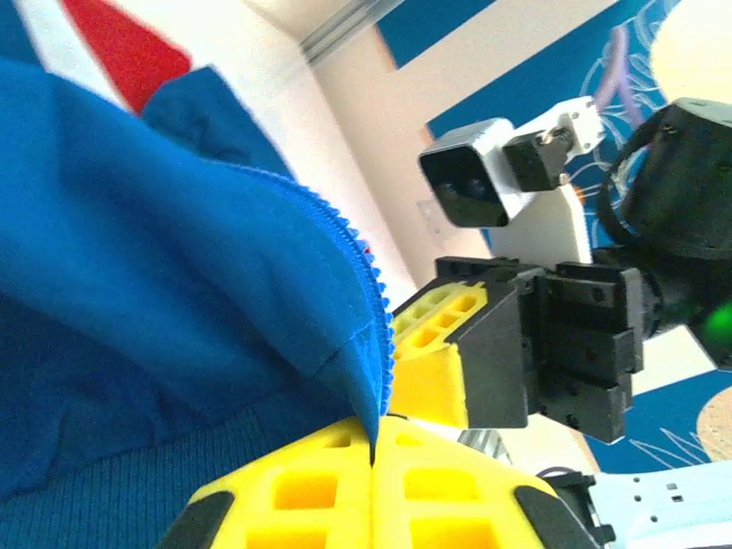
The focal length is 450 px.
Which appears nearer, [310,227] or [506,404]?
[310,227]

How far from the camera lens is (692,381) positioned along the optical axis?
63.8 cm

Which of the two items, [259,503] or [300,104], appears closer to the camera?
[259,503]

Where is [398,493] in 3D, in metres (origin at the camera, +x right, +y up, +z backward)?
(0.005, -0.031, -0.064)

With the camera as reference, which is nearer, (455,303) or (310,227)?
(310,227)

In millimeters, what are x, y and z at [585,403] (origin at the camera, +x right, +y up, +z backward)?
(87, -51, -177)

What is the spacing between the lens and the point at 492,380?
0.171 metres

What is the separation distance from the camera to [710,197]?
0.637 ft

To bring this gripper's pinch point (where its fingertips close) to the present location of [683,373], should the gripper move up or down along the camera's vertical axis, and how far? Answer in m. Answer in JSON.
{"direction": "down", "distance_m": 0.109}

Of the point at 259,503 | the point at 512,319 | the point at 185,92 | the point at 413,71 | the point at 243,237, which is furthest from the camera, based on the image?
the point at 413,71

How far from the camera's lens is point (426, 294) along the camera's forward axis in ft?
0.676

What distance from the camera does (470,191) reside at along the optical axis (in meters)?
0.195

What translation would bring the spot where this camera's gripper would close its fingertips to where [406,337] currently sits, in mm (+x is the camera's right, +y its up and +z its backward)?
(14, 9, -85)

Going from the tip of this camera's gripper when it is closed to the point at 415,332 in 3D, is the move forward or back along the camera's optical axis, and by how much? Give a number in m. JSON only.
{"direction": "forward", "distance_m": 0.086}

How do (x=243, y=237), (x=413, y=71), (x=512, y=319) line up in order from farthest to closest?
1. (x=413, y=71)
2. (x=512, y=319)
3. (x=243, y=237)

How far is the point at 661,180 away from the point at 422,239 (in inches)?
22.83

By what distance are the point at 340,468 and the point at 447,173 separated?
153 millimetres

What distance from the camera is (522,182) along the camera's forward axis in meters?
0.185

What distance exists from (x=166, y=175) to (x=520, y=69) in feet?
2.427

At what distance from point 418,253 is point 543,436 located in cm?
37.0

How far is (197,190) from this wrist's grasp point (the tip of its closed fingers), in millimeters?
71

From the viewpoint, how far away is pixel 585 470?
718 mm

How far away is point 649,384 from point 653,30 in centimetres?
51.8

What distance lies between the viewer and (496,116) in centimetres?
73.5

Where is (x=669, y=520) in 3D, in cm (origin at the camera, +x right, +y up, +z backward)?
(25.3, -20.6, -37.2)

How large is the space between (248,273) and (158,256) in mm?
30

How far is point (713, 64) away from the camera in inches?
24.34
